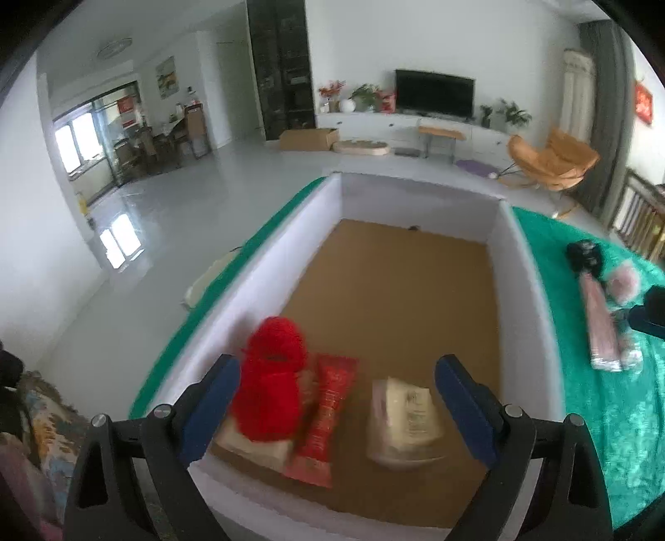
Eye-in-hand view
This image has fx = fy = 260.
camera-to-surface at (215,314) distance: 23.7 cm.
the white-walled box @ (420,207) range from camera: 43.2 cm.
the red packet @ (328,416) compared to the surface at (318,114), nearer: The red packet @ (328,416).
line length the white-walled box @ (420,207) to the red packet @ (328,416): 37.6 cm.
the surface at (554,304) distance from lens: 31.5 cm.
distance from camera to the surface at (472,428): 7.1 cm.
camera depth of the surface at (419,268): 39.2 cm.
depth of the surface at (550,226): 47.3 cm.
